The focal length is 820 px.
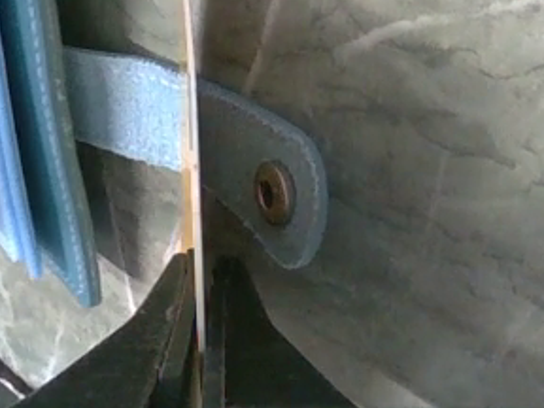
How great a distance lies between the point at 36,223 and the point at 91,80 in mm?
40

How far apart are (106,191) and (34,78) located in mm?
38

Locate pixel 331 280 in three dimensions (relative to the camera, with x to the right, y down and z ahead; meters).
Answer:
(0.010, 0.013, 0.139)

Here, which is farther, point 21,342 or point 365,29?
point 21,342

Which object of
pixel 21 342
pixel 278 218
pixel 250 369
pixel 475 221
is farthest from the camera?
pixel 21 342

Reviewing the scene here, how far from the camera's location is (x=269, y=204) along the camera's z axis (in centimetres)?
13.3

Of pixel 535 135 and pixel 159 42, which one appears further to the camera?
pixel 159 42

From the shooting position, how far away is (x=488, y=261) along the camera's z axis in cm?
11.3

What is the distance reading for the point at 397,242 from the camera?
124 millimetres

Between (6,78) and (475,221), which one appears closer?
(475,221)

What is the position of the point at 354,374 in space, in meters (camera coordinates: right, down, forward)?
(0.014, 0.030, 0.147)

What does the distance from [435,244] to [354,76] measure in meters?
0.027

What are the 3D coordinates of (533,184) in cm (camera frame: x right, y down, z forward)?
(3.2, -0.3, 10.2)

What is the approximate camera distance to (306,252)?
13.1 centimetres

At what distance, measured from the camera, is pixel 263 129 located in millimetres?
126

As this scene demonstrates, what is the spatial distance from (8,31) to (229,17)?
0.147 feet

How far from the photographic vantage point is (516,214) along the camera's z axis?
10.6cm

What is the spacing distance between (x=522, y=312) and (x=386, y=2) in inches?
1.80

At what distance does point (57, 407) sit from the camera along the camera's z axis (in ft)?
0.258

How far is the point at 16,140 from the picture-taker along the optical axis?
0.160 metres

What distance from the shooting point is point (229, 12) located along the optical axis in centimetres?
12.4

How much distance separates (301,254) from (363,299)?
0.013m

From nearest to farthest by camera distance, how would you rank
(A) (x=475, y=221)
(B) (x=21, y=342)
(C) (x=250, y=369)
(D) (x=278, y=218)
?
1. (C) (x=250, y=369)
2. (A) (x=475, y=221)
3. (D) (x=278, y=218)
4. (B) (x=21, y=342)
